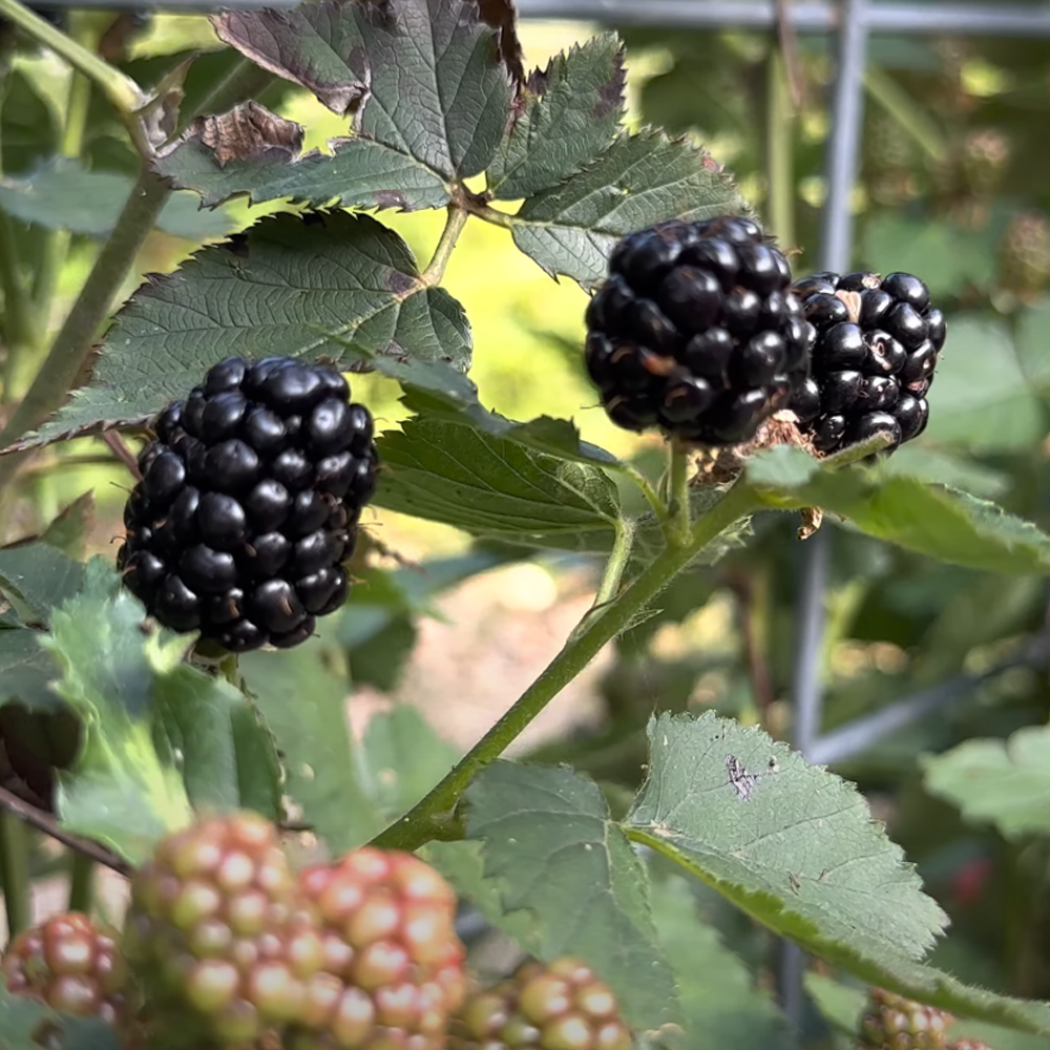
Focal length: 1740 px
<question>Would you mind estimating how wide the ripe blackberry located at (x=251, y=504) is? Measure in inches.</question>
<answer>0.8</answer>
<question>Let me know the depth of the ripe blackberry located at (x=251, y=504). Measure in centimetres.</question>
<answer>15.9</answer>
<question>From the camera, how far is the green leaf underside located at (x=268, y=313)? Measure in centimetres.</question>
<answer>17.9</answer>
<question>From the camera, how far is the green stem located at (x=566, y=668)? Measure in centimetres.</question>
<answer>15.6</answer>
